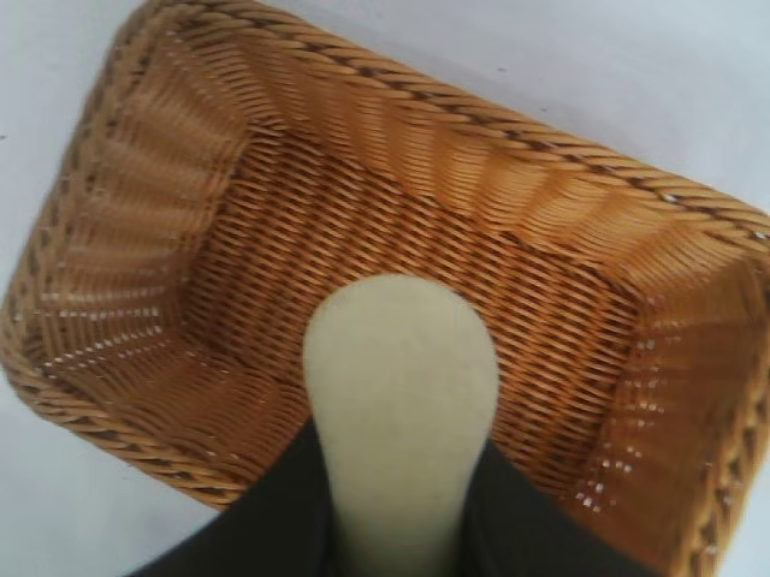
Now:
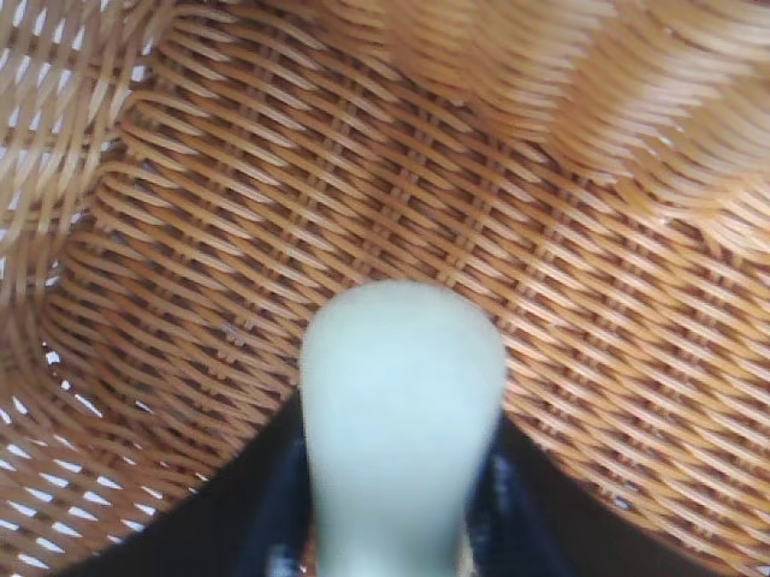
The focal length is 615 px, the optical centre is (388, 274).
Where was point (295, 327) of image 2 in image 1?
[316, 298]
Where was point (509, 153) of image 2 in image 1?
[421, 200]
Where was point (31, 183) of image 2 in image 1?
[182, 226]
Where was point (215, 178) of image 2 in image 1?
[272, 221]
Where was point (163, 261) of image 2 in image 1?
[246, 265]
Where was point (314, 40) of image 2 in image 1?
[319, 152]
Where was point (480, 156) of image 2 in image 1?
[407, 203]
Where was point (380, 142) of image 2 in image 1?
[355, 198]
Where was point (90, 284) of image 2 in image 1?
[208, 278]
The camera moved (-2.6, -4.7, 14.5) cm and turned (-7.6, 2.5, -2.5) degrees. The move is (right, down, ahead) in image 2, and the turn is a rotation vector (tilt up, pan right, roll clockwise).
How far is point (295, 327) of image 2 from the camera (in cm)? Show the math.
Same point in image 1: (316, 298)
Lens distortion: small
With the camera's turn undone = (316, 298) rotated by (7.6, -2.5, 2.5) degrees = (289, 212)
Shift in y = 212 - 327 = -115 px
Pixels from centre = 212 - 274 = -62 px
Depth = (focal length * move down - pixels from centre * move ahead) / shift = (615 * (-4.7) - (-62) * 14.5) / (-115) = (-2890.5 - (-899)) / (-115) = -1991.5 / (-115) = 17.3 cm
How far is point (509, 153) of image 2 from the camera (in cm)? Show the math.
Same point in image 1: (421, 200)
Lens distortion: small
With the camera's turn undone = (421, 200) rotated by (7.6, -2.5, 2.5) degrees = (400, 117)
Shift in x = 400 - 509 = -109 px
Pixels from centre = 400 - 388 = 12 px
Depth = (focal length * move right - pixels from centre * move ahead) / shift = (615 * (-2.6) - 12 * 14.5) / (-109) = (-1599 - 174) / (-109) = -1773 / (-109) = 16.3 cm
